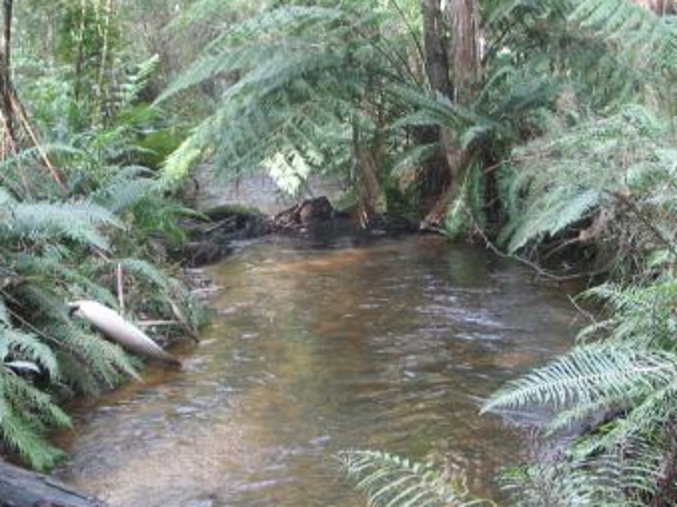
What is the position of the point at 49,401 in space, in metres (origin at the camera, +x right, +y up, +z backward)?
(-1.23, -0.63, -4.42)

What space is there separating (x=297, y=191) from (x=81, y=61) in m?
2.68

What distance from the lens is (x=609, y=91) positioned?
856 centimetres

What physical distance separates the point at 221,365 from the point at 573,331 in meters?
1.93

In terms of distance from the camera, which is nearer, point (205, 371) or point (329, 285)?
point (205, 371)

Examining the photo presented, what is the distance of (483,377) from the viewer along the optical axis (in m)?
5.04

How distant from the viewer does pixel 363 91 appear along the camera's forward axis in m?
9.44

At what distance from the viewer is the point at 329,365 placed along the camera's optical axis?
5.48 metres

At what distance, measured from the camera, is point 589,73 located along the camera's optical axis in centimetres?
884

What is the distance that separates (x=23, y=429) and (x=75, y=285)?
156 cm

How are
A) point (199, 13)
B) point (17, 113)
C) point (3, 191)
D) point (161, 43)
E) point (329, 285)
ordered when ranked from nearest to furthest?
point (3, 191)
point (17, 113)
point (329, 285)
point (199, 13)
point (161, 43)

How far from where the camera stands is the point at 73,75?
10.3 m

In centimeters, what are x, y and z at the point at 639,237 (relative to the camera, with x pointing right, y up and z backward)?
(155, 8, -540)

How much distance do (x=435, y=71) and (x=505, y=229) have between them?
2229mm

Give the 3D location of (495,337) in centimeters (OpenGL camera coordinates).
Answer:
(87, -46, -575)

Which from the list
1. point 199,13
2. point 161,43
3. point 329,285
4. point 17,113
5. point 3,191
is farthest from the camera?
point 161,43

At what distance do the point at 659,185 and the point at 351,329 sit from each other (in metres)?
2.01

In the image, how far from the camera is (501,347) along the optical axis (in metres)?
5.54

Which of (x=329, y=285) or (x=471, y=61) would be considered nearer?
(x=329, y=285)

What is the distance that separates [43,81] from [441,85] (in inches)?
136

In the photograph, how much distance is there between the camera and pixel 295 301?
6922 mm

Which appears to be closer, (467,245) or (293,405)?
(293,405)

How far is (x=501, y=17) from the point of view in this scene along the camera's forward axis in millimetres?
9135
